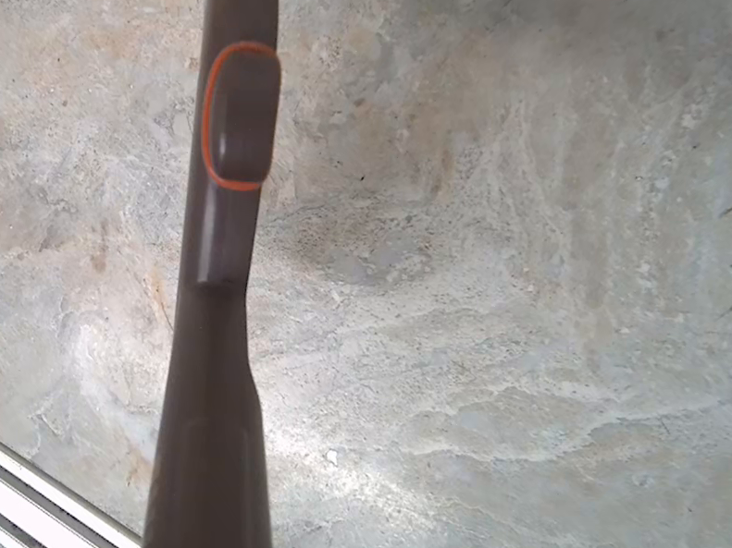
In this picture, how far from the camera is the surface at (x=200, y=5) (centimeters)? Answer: 33.2 cm
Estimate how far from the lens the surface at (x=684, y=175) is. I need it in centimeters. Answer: 31.5 cm
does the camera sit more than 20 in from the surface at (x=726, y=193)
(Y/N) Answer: N
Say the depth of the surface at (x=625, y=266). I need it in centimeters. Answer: 32.0 cm
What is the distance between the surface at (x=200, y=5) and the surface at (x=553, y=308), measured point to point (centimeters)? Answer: 23.0 cm
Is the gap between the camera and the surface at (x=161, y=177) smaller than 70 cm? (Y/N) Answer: Y
